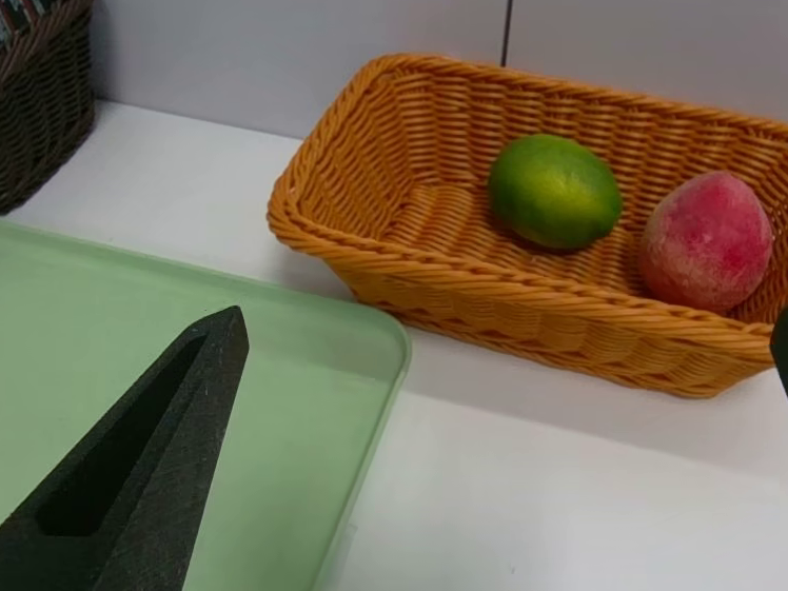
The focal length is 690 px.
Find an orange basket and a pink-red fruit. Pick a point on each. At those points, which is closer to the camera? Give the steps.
Orange basket: pixel (379, 203), depth ~ 44.7 cm
Pink-red fruit: pixel (707, 230), depth ~ 36.6 cm
Depths: 36.6 < 44.7
Closer to the camera: pink-red fruit
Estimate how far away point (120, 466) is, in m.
0.086
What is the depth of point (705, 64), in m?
0.406
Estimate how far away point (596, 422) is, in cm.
37.4
